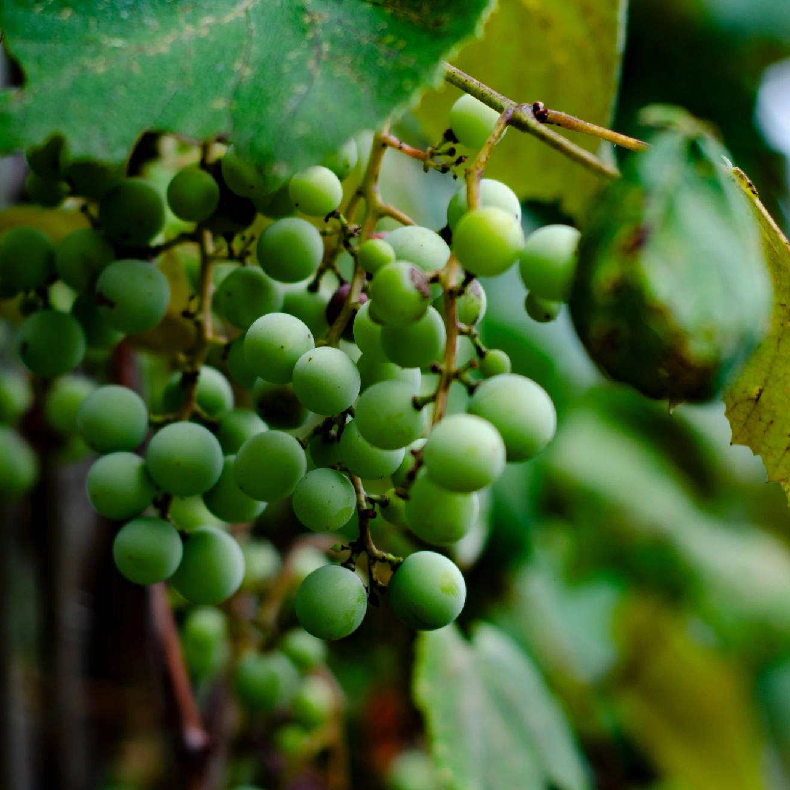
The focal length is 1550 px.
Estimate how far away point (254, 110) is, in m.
0.23
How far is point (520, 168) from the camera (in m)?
0.32
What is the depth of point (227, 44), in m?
0.24
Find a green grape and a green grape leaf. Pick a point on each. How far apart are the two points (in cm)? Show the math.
Green grape: at (516, 413), depth ≈ 24.7 cm
Green grape leaf: at (507, 766), depth ≈ 37.4 cm
Offset across the image ≈ 8.2 cm
Depth offset = 37.4 - 24.7 = 12.7 cm
Straight-line distance = sqrt(offset across the image^2 + depth offset^2) = sqrt(8.2^2 + 12.7^2) = 15.1 cm
